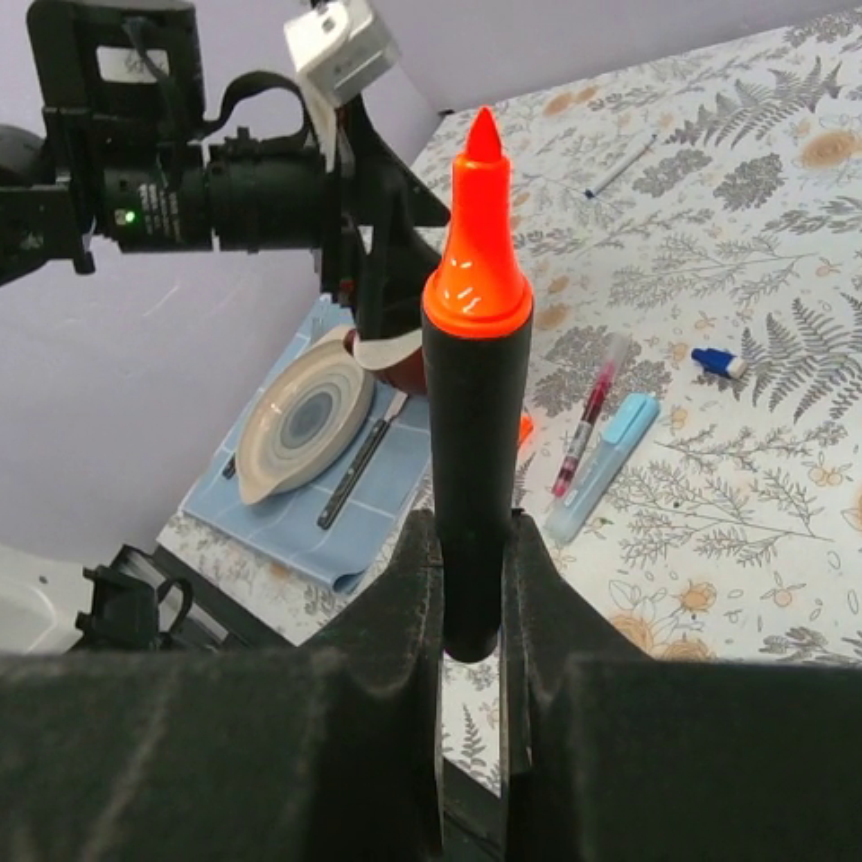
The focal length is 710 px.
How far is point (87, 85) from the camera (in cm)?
32.1
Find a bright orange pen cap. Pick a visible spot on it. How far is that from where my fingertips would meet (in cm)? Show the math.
Where the fingertips would meet: pixel (479, 530), depth ≈ 14.9 cm
Bright orange pen cap: pixel (478, 295), depth ≈ 9.6 cm
Forward = object depth - fingertip depth = 9.6 - 14.9 = -5.3 cm
Right of the fingertips ≈ 0.0 cm
Down from the fingertips ≈ -3.9 cm
Total distance = √(forward² + right² + down²) = √((-5.3)² + 0.0² + (-3.9)²) = 6.6 cm
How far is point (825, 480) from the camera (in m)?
0.40
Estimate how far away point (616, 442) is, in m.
0.48
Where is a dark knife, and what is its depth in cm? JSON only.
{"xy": [379, 430], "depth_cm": 67.2}
